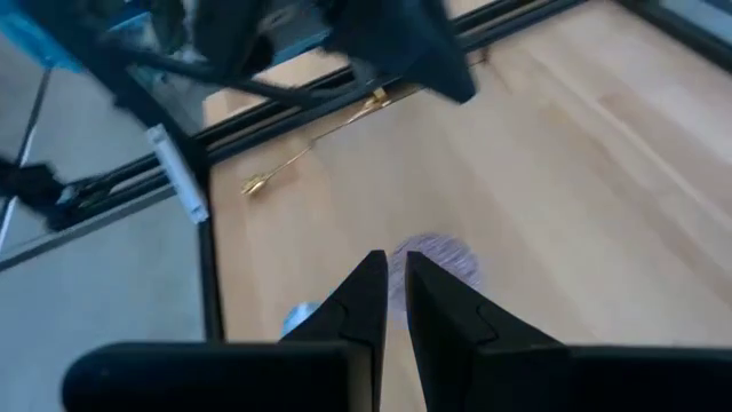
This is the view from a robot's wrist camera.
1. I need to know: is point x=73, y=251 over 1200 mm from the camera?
yes
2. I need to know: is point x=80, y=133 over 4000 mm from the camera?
no
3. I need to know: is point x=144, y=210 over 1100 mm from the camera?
yes
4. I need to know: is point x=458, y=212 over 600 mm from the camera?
no
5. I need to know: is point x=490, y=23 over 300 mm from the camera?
yes
